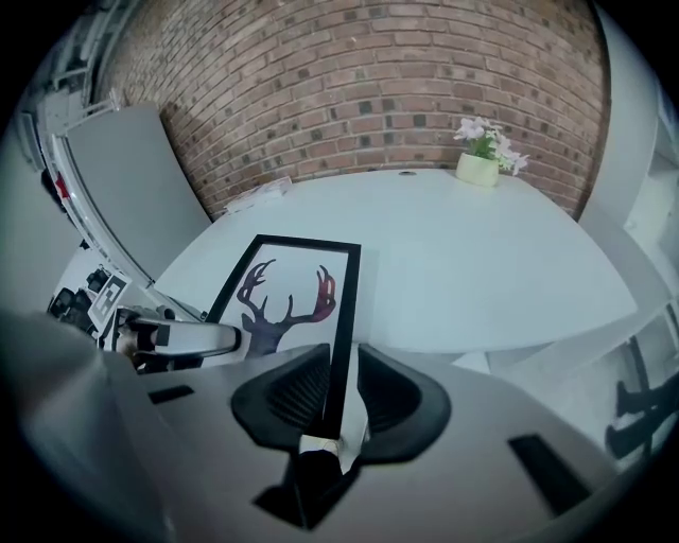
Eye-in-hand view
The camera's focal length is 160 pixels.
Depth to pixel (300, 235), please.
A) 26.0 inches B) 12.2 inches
B) 12.2 inches
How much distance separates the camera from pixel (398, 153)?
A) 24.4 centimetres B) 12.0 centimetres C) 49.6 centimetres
C) 49.6 centimetres
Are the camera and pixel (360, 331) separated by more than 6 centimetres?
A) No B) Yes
B) Yes
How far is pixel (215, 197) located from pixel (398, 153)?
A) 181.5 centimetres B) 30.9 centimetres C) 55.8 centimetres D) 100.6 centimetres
D) 100.6 centimetres
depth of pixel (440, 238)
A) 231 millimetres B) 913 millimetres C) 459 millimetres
A) 231 millimetres
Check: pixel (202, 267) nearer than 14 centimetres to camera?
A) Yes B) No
B) No
